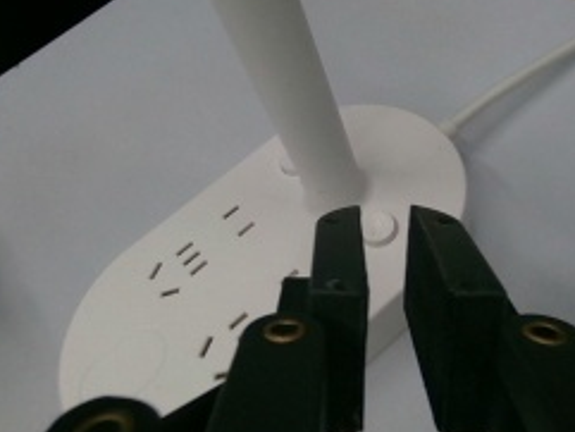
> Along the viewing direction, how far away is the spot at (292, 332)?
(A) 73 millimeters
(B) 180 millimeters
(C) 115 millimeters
A
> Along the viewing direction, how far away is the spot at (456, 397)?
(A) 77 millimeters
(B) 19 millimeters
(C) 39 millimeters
A
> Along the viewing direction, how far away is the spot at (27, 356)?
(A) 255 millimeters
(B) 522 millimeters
A
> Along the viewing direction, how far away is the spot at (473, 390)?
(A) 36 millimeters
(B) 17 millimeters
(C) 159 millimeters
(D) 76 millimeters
D
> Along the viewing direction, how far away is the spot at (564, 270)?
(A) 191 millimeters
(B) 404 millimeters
A
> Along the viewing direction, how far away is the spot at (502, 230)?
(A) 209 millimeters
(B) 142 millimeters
A
